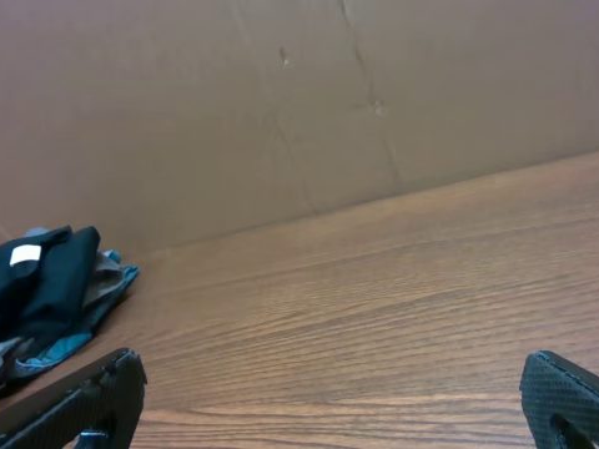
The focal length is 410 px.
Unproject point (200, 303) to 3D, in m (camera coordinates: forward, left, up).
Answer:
(0.560, 0.133, -0.107)

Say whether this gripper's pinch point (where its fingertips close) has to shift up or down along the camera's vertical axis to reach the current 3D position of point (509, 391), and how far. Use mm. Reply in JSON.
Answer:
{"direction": "down", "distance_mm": 82}

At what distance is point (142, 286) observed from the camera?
689 mm

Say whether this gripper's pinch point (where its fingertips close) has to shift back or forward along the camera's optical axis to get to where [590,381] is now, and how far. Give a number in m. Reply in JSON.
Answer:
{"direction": "back", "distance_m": 0.025}

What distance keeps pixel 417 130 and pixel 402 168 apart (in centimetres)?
6.4

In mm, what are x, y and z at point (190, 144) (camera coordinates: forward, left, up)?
(677, 177, 132)

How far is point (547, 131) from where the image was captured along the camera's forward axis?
0.535 meters

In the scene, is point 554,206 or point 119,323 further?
point 119,323

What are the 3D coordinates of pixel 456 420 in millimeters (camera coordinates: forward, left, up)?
(268, -107, -134)

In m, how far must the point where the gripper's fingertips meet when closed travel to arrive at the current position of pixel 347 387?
0.260

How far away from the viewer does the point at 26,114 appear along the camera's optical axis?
0.721 meters

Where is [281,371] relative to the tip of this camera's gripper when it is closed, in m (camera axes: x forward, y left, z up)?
(0.286, 0.024, -0.102)

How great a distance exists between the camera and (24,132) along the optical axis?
29.20 inches

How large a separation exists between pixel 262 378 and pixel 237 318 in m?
0.118

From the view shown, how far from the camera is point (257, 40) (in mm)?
569

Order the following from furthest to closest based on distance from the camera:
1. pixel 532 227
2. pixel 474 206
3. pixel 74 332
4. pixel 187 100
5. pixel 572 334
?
pixel 187 100 → pixel 74 332 → pixel 474 206 → pixel 532 227 → pixel 572 334

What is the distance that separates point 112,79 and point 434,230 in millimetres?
537

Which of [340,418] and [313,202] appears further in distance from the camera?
[313,202]

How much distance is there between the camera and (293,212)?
698 millimetres

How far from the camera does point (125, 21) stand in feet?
1.965

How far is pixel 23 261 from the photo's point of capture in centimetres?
57.0

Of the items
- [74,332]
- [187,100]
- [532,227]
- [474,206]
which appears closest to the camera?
[532,227]

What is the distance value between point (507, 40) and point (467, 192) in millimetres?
202

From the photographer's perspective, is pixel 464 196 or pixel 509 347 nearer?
pixel 509 347

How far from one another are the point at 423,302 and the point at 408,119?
0.982 feet

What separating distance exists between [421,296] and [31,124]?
2.335 feet

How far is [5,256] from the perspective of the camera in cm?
60.2
